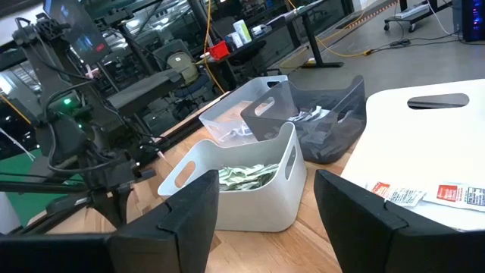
With respect to the camera, is the grey bin seen at (329,133) moved farther or closer when it's brought to the white packet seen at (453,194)?

closer

Is the robot hand farther right than the white packet? Return a boolean.

false

gripper needs to avoid the grey bin seen at (329,133) — move left or right?

left

Should the gripper go up or down in the frame to retreat from the white packet?

up

To place the grey bin seen at (329,133) at the white packet, would a person move it down or up in the picture?

down

